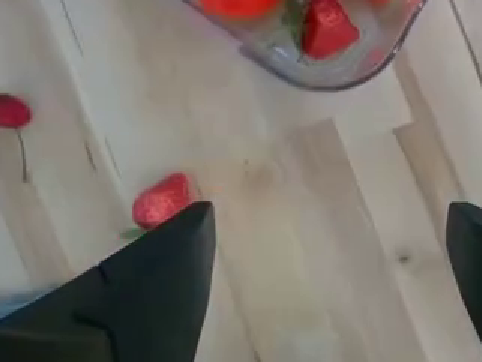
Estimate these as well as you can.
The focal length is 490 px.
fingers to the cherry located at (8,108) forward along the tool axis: 164 mm
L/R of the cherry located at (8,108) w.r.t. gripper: left
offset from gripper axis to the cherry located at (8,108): 173 mm to the left, then 25 mm down
